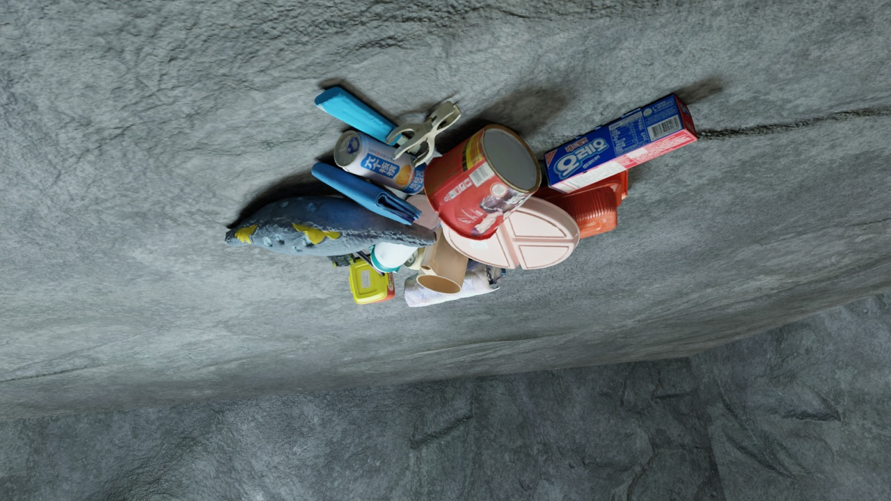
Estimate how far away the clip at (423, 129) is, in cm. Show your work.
Edges: (393, 155), (460, 116)
Actual size ≈ 9.9 cm
Size in pixels = √((460 - 393)² + (155 - 116)²) = 78 px
Focal length ≈ 640 px
Depth = focal length · actual size / size in pixels = 640 · 9.9 / 78 = 81.2 cm
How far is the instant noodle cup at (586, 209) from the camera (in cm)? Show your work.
Edges: (534, 195), (628, 177)
Actual size ≈ 16.1 cm
Size in pixels = √((628 - 534)² + (195 - 177)²) = 96 px
Depth = focal length · actual size / size in pixels = 640 · 16.1 / 96 = 107.3 cm
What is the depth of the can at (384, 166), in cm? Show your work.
Edges: (335, 145), (423, 179)
Actual size ≈ 12.6 cm
Size in pixels = √((423 - 335)² + (179 - 145)²) = 94 px
Depth = focal length · actual size / size in pixels = 640 · 12.6 / 94 = 85.8 cm
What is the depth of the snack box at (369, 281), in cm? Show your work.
Edges: (360, 257), (360, 304)
Actual size ≈ 9.6 cm
Size in pixels = 304 - 257 = 47 px
Depth = focal length · actual size / size in pixels = 640 · 9.6 / 47 = 130.7 cm
